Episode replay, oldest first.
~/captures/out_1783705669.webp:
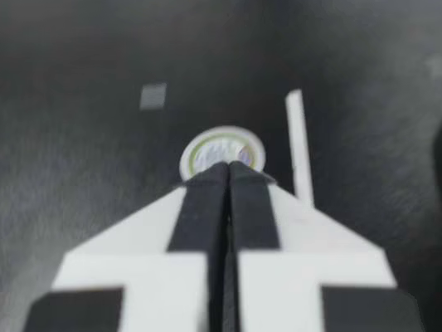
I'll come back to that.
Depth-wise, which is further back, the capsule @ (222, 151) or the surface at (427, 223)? the capsule @ (222, 151)
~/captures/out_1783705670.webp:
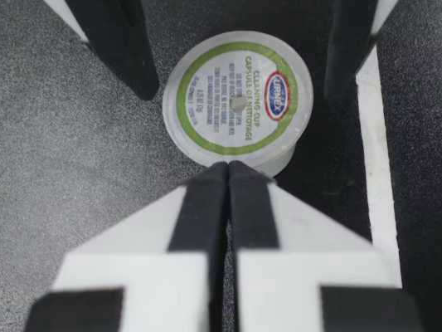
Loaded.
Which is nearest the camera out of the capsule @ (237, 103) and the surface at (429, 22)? the capsule @ (237, 103)
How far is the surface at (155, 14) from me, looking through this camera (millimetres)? 242 millimetres
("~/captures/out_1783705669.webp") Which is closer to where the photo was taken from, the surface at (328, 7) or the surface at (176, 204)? the surface at (176, 204)
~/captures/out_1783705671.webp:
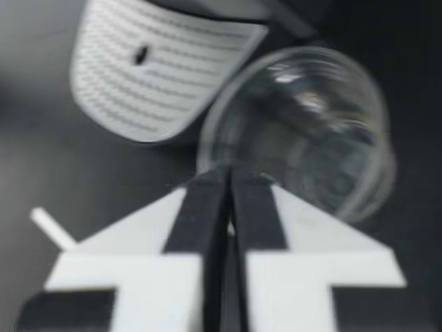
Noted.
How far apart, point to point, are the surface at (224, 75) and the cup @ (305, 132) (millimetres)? 67 millimetres
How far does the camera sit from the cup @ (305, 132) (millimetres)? 297 millimetres
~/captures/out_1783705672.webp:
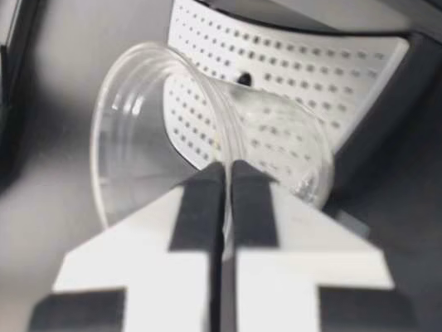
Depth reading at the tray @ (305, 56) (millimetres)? 278 millimetres
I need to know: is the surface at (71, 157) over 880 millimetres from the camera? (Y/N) N
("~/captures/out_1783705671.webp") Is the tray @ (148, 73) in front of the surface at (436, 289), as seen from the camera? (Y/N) N
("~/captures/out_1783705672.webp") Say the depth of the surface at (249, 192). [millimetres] 97 millimetres
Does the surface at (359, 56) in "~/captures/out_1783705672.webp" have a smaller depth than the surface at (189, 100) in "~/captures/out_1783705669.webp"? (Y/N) Y
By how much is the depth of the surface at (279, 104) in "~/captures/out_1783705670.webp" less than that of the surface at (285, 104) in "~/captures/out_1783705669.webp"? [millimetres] 213 millimetres
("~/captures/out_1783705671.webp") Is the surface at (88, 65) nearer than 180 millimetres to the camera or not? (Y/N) N
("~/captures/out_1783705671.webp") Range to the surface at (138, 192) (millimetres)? 383 millimetres
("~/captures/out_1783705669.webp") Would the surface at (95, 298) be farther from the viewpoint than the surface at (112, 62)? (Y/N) N
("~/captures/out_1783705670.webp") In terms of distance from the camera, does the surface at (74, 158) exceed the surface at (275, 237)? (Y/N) Y
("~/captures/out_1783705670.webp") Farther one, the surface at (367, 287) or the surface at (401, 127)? the surface at (401, 127)
